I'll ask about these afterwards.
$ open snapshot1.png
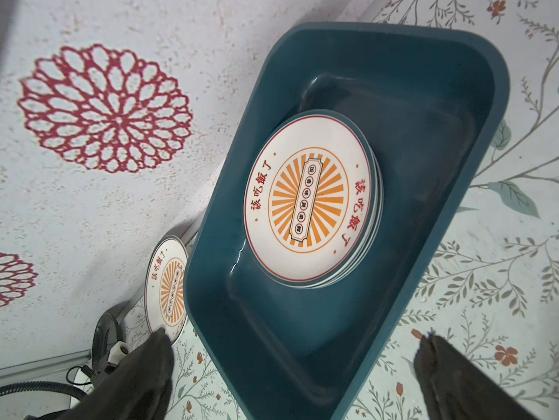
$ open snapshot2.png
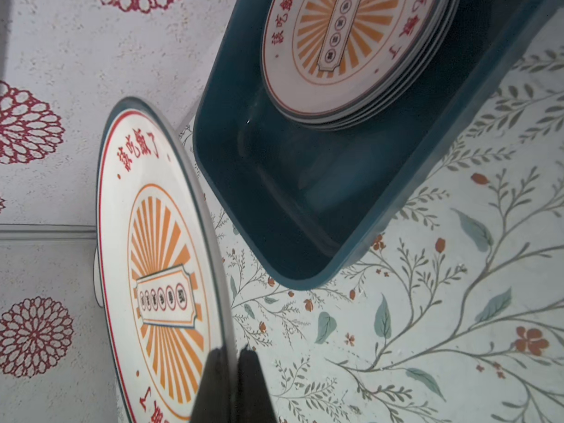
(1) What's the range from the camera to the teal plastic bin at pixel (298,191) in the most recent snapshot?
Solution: 339 mm.
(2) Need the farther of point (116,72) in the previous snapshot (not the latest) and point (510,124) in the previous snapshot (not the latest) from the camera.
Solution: Point (116,72) in the previous snapshot (not the latest).
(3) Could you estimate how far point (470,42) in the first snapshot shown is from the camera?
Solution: 162 mm.
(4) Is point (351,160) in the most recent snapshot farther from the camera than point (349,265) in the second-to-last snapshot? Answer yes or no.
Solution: Yes.
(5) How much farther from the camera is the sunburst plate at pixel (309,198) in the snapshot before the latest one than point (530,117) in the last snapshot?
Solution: 63 mm.
